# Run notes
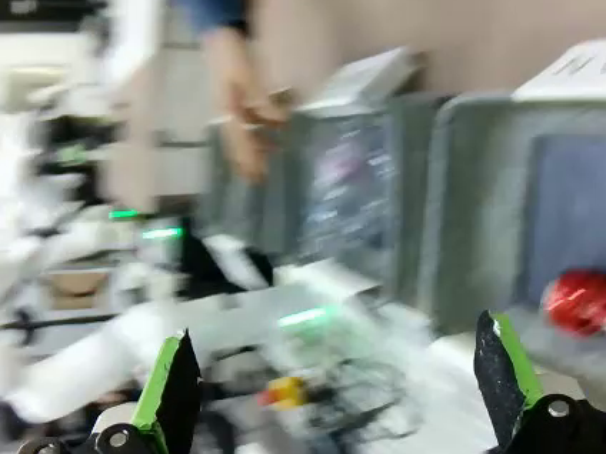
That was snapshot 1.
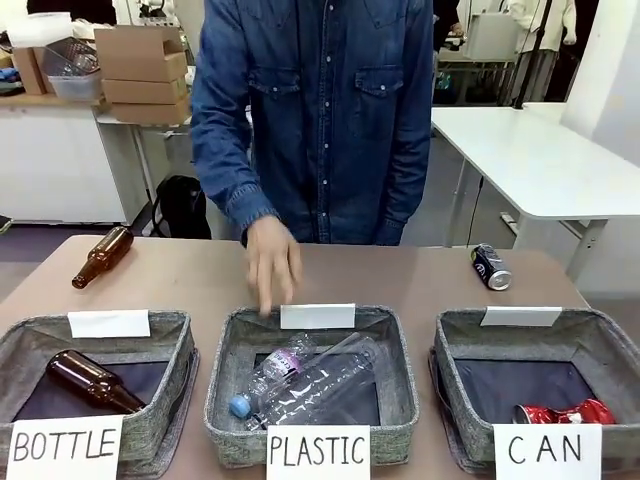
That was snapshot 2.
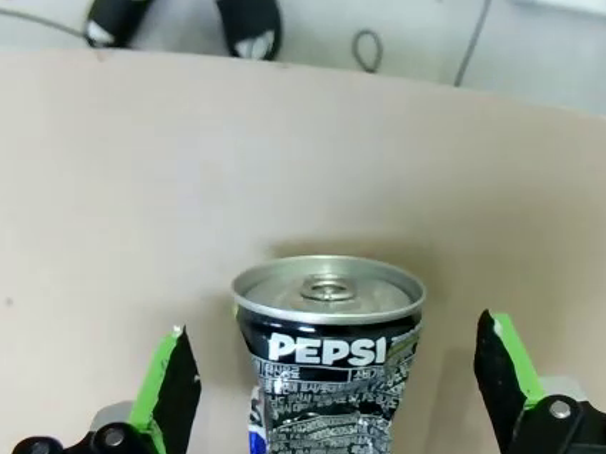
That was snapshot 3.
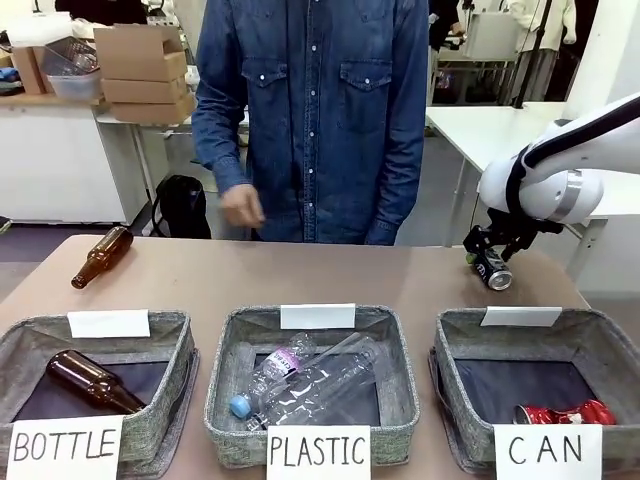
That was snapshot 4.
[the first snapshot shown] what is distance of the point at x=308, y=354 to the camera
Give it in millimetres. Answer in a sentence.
I'd estimate 1083 millimetres.
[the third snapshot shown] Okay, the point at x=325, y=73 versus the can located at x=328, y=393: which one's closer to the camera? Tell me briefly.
The can located at x=328, y=393, it seems.
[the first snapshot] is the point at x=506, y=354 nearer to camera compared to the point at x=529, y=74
Yep
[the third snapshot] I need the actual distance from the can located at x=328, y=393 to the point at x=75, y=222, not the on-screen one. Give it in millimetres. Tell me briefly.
Just about 106 millimetres.
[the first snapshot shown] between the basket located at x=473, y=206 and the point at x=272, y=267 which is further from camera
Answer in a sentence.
The point at x=272, y=267 sits farther back.
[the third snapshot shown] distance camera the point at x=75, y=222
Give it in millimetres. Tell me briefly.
Close to 171 millimetres.
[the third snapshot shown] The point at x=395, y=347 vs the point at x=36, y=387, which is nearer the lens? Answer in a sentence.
The nearer one is the point at x=395, y=347.
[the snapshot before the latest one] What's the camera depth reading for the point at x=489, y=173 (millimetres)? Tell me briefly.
Looks like 153 millimetres.
